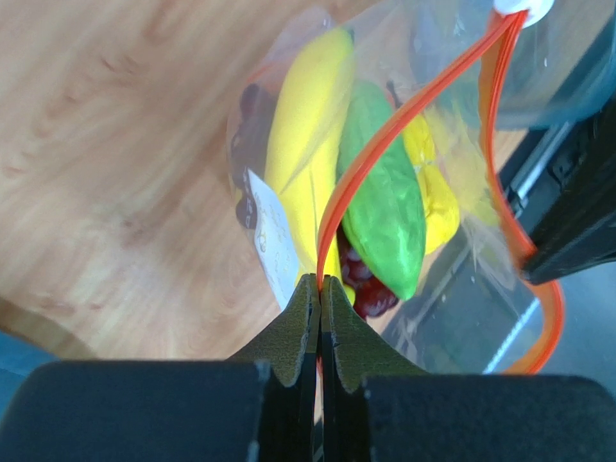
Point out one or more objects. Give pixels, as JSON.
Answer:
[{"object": "zipper", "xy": [389, 130]}]

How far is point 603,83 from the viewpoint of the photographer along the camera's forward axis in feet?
1.44

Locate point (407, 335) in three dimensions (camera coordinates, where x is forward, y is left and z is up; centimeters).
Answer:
(48.0, -11.7, -12.2)

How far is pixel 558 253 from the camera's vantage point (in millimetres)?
154

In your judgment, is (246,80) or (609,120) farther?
(246,80)

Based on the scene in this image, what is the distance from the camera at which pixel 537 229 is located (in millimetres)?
167

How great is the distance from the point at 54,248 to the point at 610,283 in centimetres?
68.3

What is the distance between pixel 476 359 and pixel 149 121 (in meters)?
0.45

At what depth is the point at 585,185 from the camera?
14.6 centimetres

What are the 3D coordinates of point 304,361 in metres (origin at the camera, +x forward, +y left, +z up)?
(0.078, 0.001, -0.024)

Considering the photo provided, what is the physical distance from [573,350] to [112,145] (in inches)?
24.59

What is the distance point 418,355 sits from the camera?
484 millimetres

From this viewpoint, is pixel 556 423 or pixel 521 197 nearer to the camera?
pixel 556 423

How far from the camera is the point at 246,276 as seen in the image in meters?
0.41

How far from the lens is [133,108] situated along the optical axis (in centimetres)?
35.5

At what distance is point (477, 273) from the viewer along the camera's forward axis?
495 millimetres

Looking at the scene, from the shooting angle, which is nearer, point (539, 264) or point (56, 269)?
point (539, 264)

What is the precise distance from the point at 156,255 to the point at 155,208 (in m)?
0.04
